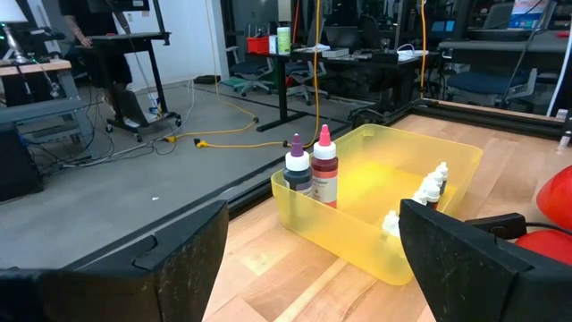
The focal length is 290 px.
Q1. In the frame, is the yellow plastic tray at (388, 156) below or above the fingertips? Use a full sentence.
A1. The yellow plastic tray at (388, 156) appears above the fingertips in the frame.

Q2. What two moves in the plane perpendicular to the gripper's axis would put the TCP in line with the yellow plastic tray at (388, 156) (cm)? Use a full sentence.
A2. The alignment correction needed for the yellow plastic tray at (388, 156) in the gripper frame is 16.2cm right and 10.3cm down.

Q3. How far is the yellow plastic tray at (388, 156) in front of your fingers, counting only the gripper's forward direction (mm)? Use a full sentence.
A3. In the gripper's forward direction, the gap from the tips to the yellow plastic tray at (388, 156) measures 381mm.

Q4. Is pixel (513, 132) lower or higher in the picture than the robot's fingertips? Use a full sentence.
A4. In the picture, pixel (513, 132) appears higher than the robot's fingertips.

